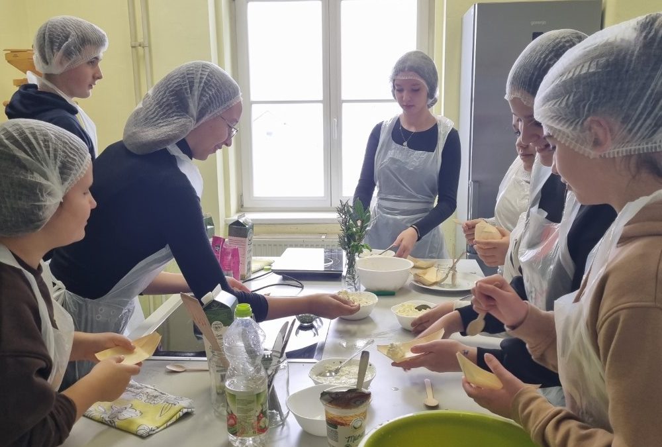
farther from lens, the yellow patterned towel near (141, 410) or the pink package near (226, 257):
the pink package
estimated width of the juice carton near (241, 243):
0.3 feet
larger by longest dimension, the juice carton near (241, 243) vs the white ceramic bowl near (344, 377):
the juice carton
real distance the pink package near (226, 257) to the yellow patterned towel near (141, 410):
2.7 feet
